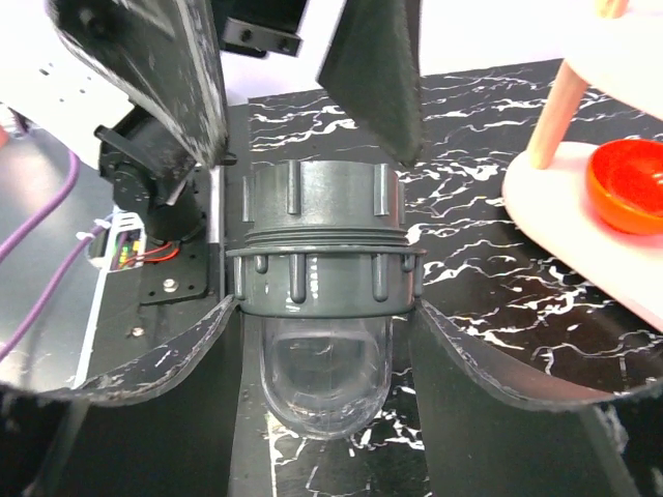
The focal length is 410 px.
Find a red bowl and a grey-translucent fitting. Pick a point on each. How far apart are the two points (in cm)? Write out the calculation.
Red bowl: pixel (625, 170), depth ≈ 40.4 cm
Grey-translucent fitting: pixel (327, 254), depth ≈ 11.5 cm
Difference in the image plane ≈ 30.5 cm
Depth difference = 40.4 − 11.5 = 28.9 cm
Total distance = √(difference in the image plane² + depth difference²) = √(30.5² + 28.9²) = 42.0 cm
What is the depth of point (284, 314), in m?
0.11
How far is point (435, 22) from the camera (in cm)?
61.4
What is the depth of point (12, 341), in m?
0.38
